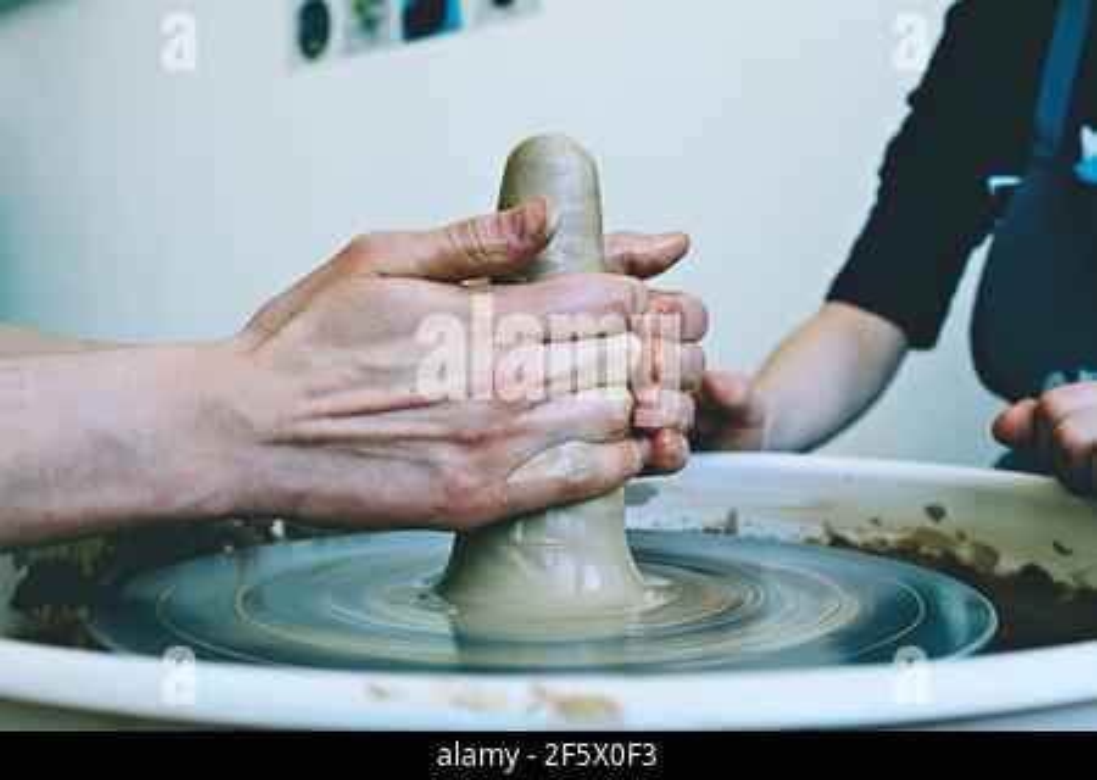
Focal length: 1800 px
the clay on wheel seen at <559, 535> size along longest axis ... 17.5 centimetres
